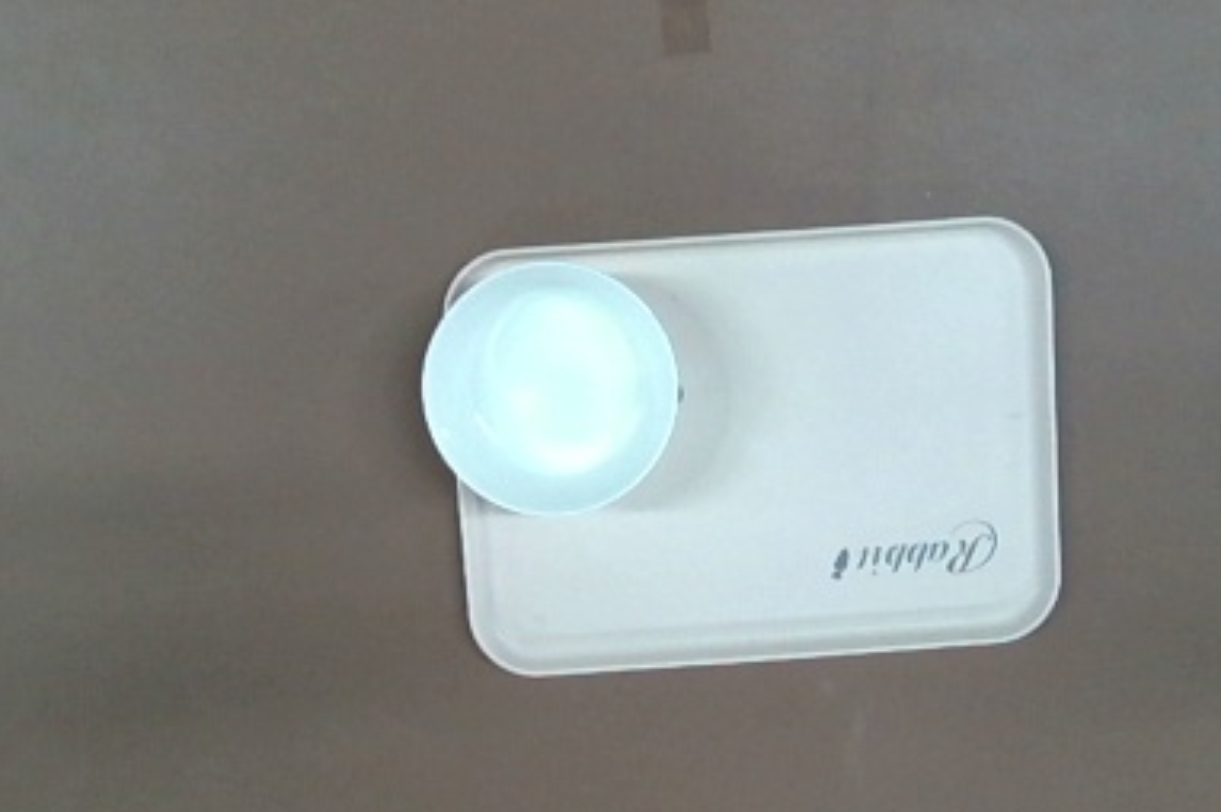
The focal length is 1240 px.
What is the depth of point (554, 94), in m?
0.616
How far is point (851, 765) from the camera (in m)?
0.653
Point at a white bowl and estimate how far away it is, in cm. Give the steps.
Position in the image: (551, 385)
Edges: (423, 388), (679, 388)
Apparent span = 679 - 423 = 256 px
Actual span: about 12.0 cm
Distance = focal length * actual span / apparent span = 1240 * 12.0 / 256 = 58.1 cm
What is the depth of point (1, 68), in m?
0.612
